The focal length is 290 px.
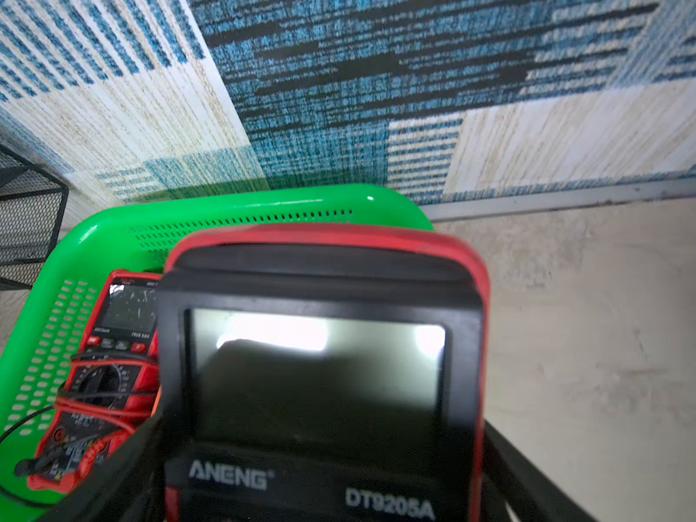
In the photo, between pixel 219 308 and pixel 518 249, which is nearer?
pixel 219 308

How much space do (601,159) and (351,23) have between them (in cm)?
30.8

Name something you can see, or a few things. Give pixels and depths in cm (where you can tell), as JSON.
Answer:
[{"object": "green basket", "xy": [218, 208], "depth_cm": 27.4}, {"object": "red multimeter", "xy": [319, 384]}]

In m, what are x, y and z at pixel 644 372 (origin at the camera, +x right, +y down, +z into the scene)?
(0.253, 0.090, 0.286)

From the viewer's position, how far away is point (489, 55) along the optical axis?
247 millimetres

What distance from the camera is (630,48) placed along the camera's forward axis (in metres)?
0.26

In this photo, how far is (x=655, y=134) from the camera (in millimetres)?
329

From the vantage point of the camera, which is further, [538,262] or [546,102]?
[538,262]

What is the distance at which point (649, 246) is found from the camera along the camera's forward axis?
1.086ft

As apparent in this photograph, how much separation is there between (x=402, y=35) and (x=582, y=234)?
269 millimetres

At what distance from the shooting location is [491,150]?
1.089 ft

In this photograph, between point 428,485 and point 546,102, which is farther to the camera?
point 546,102

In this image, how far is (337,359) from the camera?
0.07 meters

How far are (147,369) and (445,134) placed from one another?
1.131 feet

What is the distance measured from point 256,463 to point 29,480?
27.5 centimetres

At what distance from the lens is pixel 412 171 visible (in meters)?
0.35

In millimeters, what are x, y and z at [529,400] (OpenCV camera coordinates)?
(158, 115, 282)

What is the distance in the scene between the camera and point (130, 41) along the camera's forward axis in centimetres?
20.7
